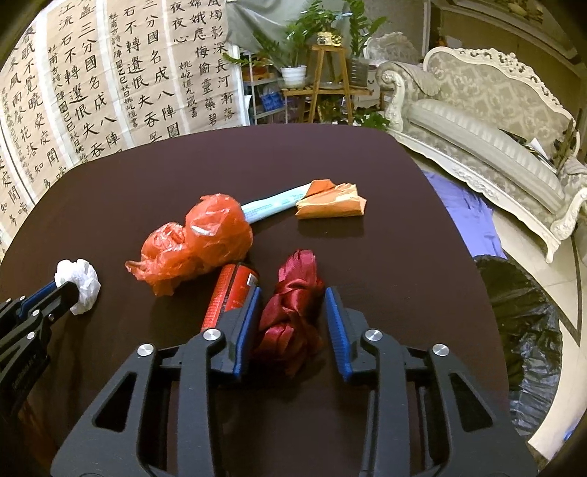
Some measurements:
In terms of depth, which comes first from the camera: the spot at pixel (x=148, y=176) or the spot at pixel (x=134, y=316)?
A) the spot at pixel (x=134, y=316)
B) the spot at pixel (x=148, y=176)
A
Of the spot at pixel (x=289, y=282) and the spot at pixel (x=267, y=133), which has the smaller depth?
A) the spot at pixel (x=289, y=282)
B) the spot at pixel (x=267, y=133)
A
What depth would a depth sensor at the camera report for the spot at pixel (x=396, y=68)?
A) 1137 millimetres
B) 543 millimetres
A
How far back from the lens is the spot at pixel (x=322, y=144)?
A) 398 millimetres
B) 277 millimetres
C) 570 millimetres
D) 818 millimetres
B
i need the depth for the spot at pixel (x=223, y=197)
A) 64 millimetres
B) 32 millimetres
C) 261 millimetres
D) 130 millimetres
D
